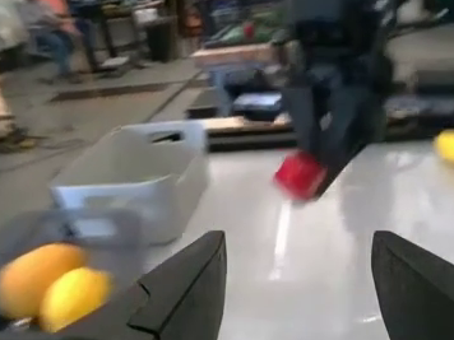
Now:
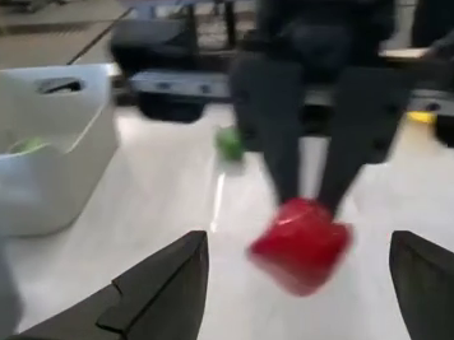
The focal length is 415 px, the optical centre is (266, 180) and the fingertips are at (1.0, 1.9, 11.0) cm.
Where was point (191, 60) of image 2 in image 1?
[269, 115]
